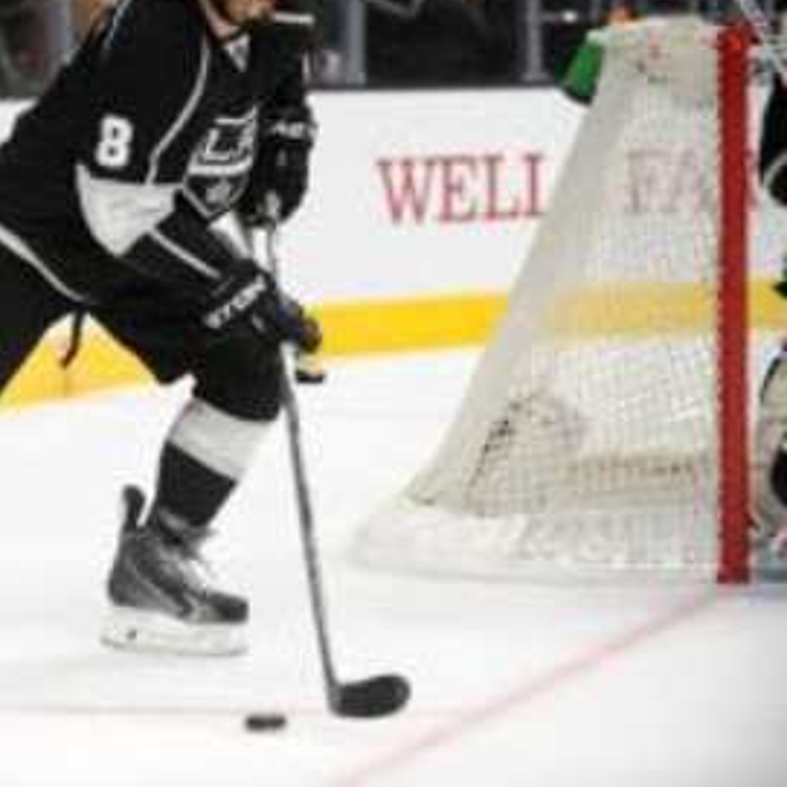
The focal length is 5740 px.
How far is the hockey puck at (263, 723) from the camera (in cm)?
745.8
